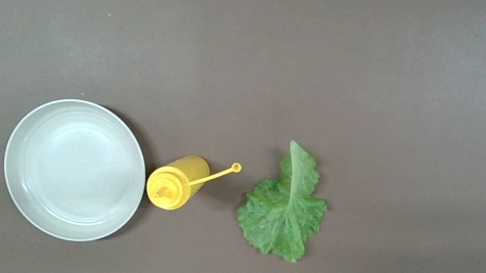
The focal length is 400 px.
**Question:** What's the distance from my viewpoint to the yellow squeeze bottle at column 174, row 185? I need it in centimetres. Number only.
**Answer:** 41

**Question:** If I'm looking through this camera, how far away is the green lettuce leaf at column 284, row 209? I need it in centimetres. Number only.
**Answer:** 54

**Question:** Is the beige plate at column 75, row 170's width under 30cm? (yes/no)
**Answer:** Yes.

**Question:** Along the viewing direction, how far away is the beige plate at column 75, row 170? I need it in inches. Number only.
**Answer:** 22

